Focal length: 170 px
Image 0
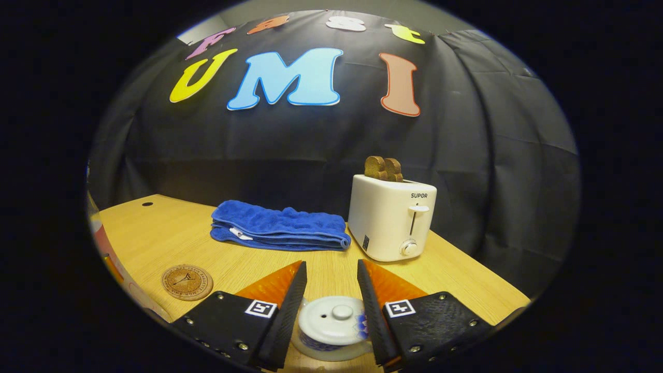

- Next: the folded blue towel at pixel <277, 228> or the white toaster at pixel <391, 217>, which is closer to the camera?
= white toaster
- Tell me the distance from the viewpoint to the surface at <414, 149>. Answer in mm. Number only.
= 476
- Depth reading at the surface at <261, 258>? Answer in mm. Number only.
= 244
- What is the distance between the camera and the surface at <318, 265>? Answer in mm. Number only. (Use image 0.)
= 252
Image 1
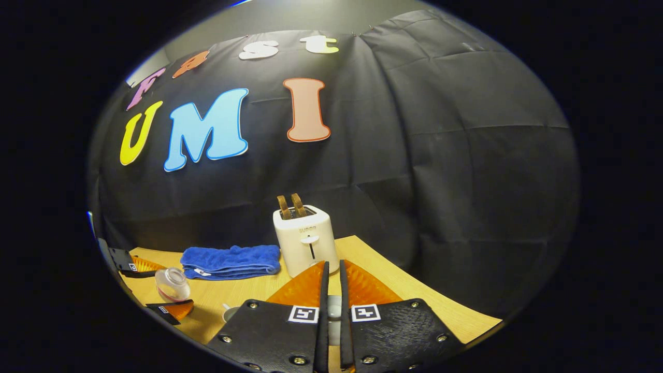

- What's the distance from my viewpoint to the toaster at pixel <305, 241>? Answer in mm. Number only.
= 307
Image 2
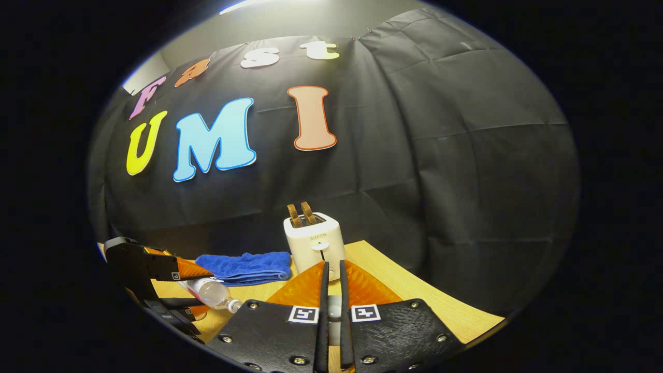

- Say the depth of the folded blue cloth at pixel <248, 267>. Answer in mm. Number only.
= 391
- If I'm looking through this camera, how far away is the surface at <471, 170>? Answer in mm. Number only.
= 352
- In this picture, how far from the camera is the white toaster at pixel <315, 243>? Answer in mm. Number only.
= 325
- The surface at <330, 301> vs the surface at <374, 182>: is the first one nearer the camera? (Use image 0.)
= yes
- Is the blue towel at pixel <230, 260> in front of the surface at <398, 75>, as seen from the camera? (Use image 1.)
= yes
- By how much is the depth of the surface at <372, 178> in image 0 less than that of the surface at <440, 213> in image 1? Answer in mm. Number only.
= 94
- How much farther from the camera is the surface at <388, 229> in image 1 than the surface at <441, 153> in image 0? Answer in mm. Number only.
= 101
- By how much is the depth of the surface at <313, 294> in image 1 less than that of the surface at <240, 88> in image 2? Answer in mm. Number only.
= 403
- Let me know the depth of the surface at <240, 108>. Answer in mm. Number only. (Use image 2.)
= 481
